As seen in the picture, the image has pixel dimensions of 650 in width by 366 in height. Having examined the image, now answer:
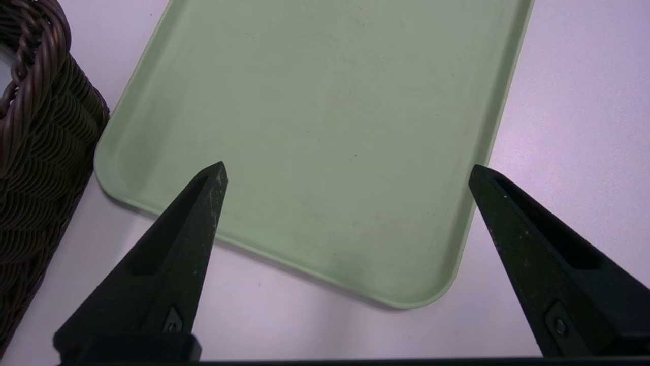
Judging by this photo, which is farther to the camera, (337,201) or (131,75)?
(131,75)

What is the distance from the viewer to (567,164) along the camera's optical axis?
22.7cm

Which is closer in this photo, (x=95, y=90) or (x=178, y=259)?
(x=178, y=259)

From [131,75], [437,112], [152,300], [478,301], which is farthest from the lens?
[131,75]

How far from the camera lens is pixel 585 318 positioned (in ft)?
0.226

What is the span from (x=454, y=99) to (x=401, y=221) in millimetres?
99

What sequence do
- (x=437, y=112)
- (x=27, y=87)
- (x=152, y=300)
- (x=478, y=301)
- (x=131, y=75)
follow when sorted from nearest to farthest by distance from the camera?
1. (x=152, y=300)
2. (x=27, y=87)
3. (x=478, y=301)
4. (x=437, y=112)
5. (x=131, y=75)

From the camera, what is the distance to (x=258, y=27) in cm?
26.5

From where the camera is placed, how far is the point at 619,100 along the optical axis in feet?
0.767

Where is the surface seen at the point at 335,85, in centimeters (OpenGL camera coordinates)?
(0.9, 7.6, -25.0)

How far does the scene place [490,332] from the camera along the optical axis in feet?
0.689

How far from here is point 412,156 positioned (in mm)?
235

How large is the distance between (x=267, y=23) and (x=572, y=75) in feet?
0.776

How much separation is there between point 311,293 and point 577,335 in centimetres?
17.0

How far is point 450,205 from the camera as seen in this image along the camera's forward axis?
0.227m

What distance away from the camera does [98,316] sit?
0.210 ft

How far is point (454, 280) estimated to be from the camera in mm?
218

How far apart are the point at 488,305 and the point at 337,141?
15.1 cm

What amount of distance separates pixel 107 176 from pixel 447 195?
0.813ft

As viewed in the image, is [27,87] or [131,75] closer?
[27,87]

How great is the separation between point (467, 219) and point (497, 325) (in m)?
0.070

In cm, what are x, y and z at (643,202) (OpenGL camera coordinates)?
(21.6, -1.2, -21.9)

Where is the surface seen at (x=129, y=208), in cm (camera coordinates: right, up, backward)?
(-14.7, -1.8, -24.6)
